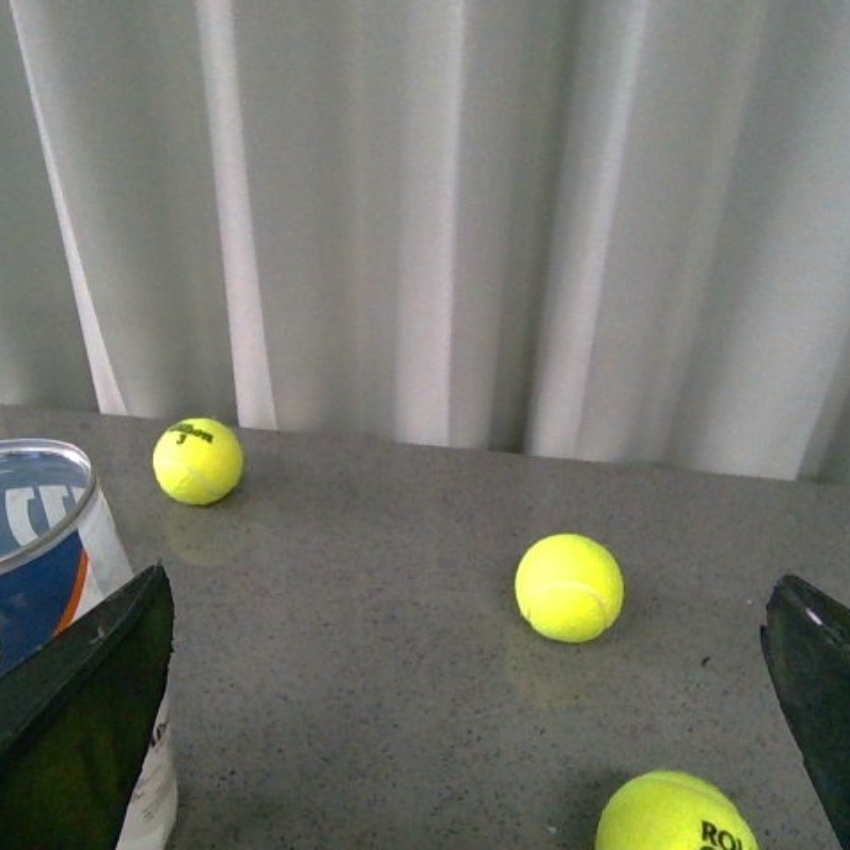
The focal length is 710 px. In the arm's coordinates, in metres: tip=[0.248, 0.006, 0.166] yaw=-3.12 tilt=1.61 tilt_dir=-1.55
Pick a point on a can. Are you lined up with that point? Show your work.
Can: pixel (18, 528)
Spot straight below the gripper: below the picture
Error right in the picture ~ -0.144 m
Error up in the picture ~ 0.126 m
Picture right, in the arm's axes = (cos(yaw), sin(yaw)) = (cos(-3.12), sin(-3.12)) = (-1.000, -0.022)
Picture up, in the arm's axes = (-sin(yaw), cos(yaw)) = (0.022, -1.000)
Move = error right * picture right + error up * picture up = -0.144 * (-1.000, -0.022) + 0.126 * (0.022, -1.000) = (0.147, -0.123) m
New position = tip + move = (0.248, 0.006) + (0.147, -0.123) = (0.395, -0.117) m
Length of the move = sqrt(0.147**2 + (-0.123)**2) = 0.192 m
Lined up (within 0.02 m)? 0.192 >= 0.02, so no
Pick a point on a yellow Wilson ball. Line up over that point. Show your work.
Yellow Wilson ball: pixel (665, 809)
Spot straight below the gripper: below the picture
Error right in the picture ~ 0.101 m
Error up in the picture ~ 0.110 m
Picture right, in the arm's axes = (cos(yaw), sin(yaw)) = (cos(-3.12), sin(-3.12)) = (-1.000, -0.022)
Picture up, in the arm's axes = (-sin(yaw), cos(yaw)) = (0.022, -1.000)
Move = error right * picture right + error up * picture up = 0.101 * (-1.000, -0.022) + 0.110 * (0.022, -1.000) = (-0.099, -0.112) m
New position = tip + move = (0.248, 0.006) + (-0.099, -0.112) = (0.149, -0.106) m
Length of the move = sqrt((-0.099)**2 + (-0.112)**2) = 0.149 m
Lined up to begin with (within 0.02 m)? 0.149 >= 0.02, so no
